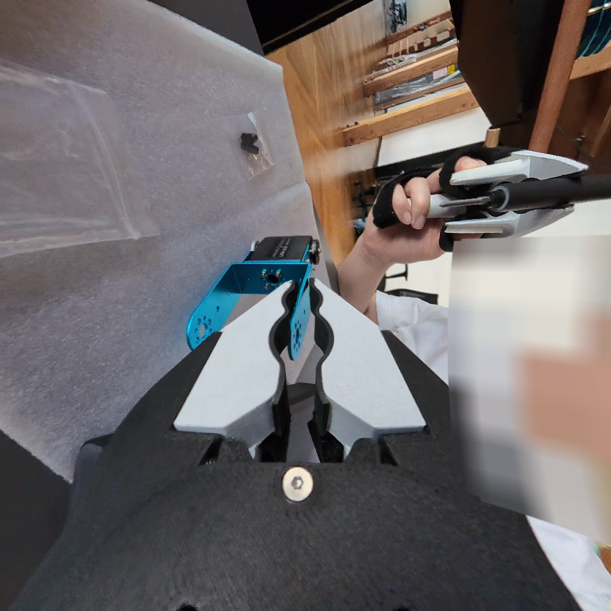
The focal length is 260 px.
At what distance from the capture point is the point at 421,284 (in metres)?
3.08

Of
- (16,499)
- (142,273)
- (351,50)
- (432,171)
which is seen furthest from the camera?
(351,50)

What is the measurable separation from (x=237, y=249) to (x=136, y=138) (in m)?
0.08

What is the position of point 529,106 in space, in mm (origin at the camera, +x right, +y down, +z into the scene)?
(412, -366, 471)

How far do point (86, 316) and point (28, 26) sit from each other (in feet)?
0.34

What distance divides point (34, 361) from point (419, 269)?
3.54 meters

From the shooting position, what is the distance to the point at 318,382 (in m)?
0.07

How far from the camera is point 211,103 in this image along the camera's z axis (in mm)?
171

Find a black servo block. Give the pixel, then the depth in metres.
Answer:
(284, 253), 0.177 metres

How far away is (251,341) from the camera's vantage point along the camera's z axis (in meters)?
0.09

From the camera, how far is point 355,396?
2.81 inches

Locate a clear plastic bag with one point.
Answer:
(59, 158)

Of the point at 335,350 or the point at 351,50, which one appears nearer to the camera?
the point at 335,350

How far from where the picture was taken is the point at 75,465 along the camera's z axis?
98 mm

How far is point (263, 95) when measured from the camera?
0.747 feet

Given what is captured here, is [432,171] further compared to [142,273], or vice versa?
[432,171]

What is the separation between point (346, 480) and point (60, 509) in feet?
0.39

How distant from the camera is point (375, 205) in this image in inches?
10.53

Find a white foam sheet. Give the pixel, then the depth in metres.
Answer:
(165, 149), 0.139 metres

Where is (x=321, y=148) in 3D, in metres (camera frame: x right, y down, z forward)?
(0.159, -1.527, 2.487)

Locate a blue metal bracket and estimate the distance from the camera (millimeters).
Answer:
(251,281), 170 millimeters
